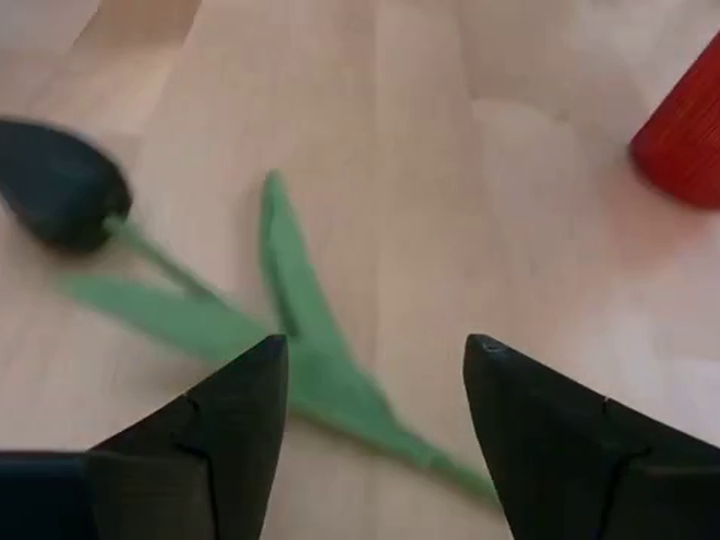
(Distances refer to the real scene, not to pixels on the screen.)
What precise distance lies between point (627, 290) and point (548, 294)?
33 millimetres

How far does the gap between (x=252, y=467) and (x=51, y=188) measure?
0.107 metres

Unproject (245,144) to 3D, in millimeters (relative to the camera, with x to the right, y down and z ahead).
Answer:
(-47, -51, 194)

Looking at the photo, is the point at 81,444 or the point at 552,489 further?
the point at 81,444

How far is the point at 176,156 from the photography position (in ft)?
0.603

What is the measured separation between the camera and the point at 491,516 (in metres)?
0.130

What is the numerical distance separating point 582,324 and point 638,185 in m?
0.088

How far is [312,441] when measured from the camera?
132 millimetres

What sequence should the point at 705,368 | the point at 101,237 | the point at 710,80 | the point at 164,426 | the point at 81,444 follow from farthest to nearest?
the point at 710,80 → the point at 705,368 → the point at 101,237 → the point at 81,444 → the point at 164,426

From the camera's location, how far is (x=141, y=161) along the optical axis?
17.9 cm

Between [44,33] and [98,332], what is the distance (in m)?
0.166

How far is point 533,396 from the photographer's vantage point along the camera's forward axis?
0.076 meters

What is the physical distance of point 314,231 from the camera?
0.175 meters

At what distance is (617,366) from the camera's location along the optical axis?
165 millimetres

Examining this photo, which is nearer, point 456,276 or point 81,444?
point 81,444

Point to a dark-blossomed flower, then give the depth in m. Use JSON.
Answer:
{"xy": [59, 183], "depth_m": 0.133}

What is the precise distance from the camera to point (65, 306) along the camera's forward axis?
0.140m

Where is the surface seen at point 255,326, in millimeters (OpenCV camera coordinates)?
(-30, 16, 136)
